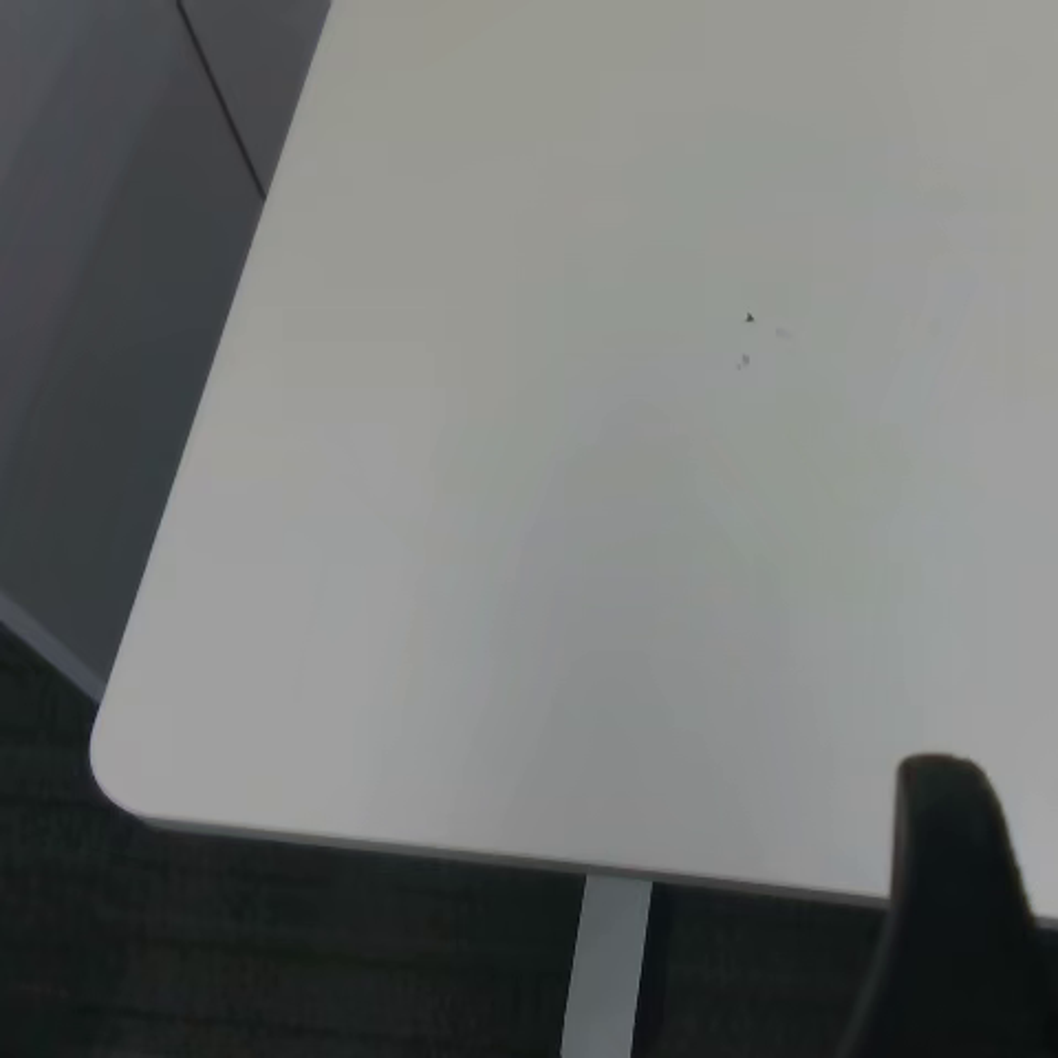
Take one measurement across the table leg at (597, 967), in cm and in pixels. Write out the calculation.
True size ~ 6.0 cm
Opposite edges: (573, 965), (639, 973)
Apparent size = sqrt((639 - 573)**2 + (973 - 965)**2) = 66 px
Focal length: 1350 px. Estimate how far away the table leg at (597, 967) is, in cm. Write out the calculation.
Distance = focal length * true size / apparent size = 1350 * 6.0 / 66 = 122.7 cm
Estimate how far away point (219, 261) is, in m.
1.093
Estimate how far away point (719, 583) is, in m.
0.506
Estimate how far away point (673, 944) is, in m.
1.282
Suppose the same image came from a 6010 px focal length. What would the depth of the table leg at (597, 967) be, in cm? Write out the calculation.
Distance = focal length * true size / apparent size = 6010 * 6.0 / 66 = 546.4 cm
